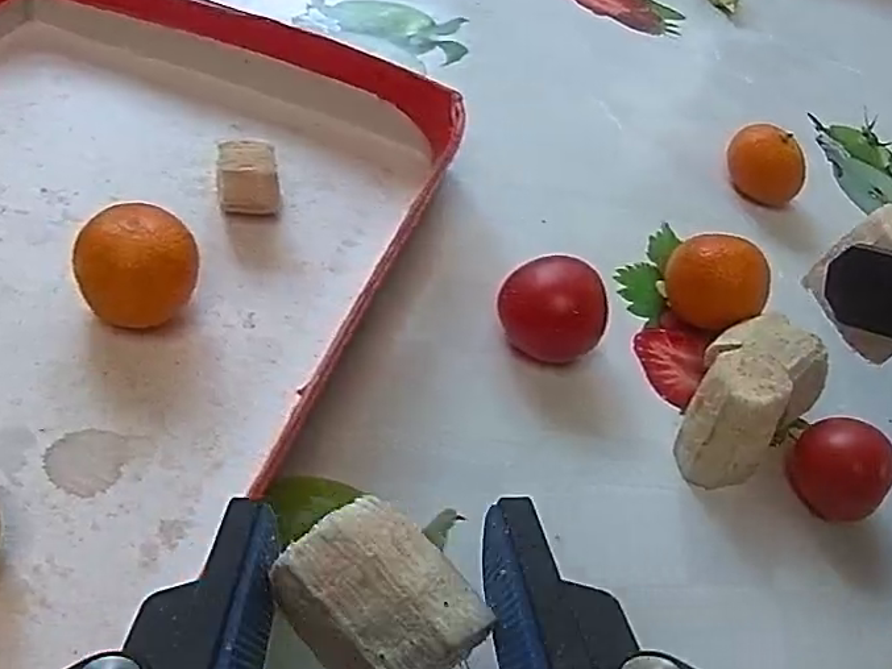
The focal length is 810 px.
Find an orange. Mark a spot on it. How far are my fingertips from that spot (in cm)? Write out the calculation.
Where the fingertips would meet: at (375, 524), depth ≈ 13.1 cm
Orange: at (136, 260), depth ≈ 20.4 cm
Ahead = object depth - fingertip depth = 20.4 - 13.1 = 7.3 cm
Right of the fingertips ≈ -6.2 cm
Down from the fingertips ≈ -4.8 cm
Straight-line distance = sqrt(ahead^2 + right^2 + down^2) = sqrt(7.3^2 + (-6.2)^2 + (-4.8)^2) = 10.7 cm
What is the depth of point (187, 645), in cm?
8.3
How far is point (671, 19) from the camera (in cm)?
42.7
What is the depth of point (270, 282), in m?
0.243
